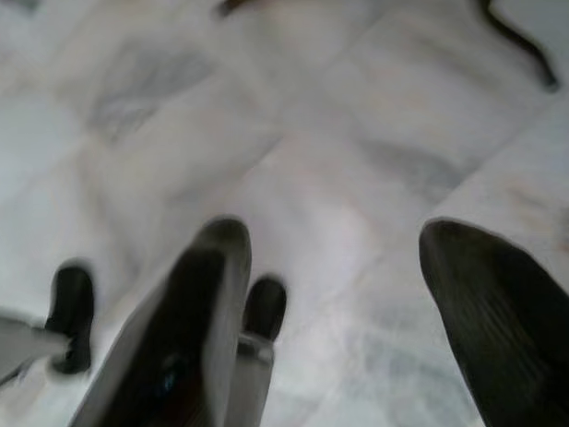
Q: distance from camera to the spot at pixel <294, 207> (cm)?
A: 65.6 cm.
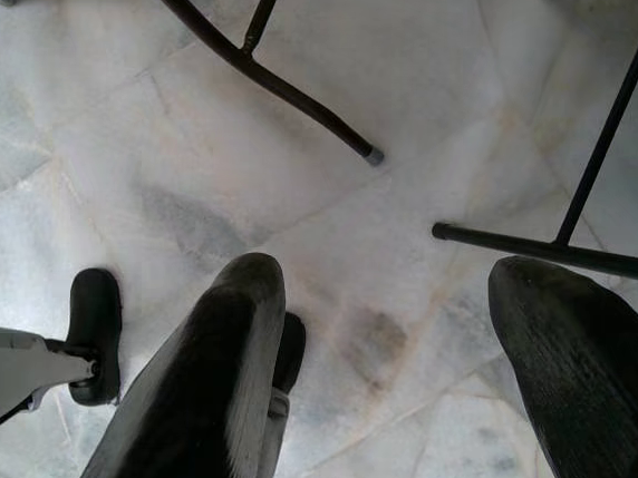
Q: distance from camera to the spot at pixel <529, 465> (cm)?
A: 64.7 cm.
